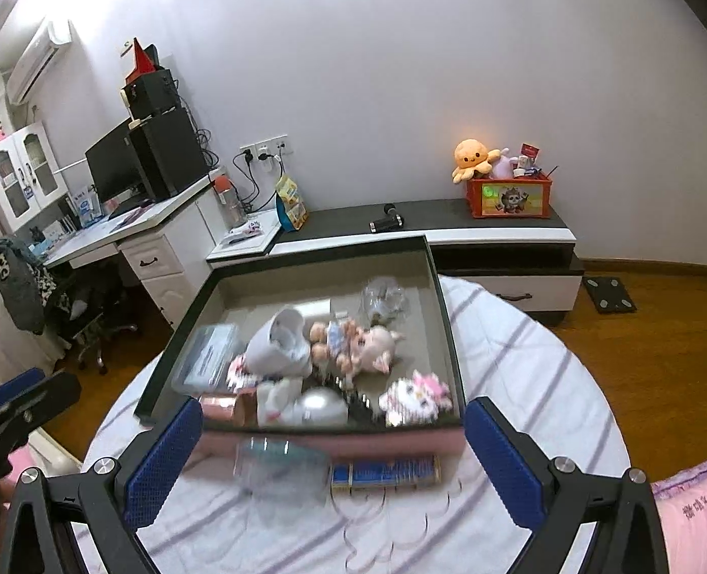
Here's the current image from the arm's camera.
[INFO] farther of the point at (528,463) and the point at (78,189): The point at (78,189).
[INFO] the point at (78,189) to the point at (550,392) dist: 2642 millimetres.
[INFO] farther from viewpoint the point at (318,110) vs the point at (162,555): The point at (318,110).
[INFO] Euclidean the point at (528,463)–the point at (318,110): 1360 millimetres.
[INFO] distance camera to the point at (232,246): 1241 millimetres.
